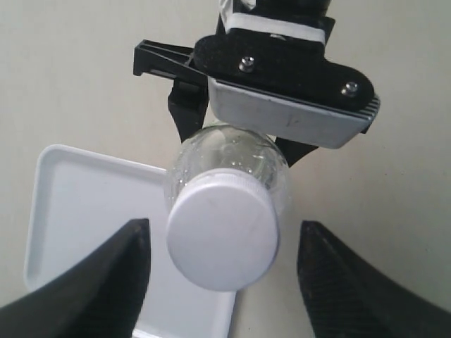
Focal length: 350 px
Of the white tray and the white bottle cap, the more remote from the camera is the white tray.
Edge to edge, the white bottle cap spans 38 millimeters.
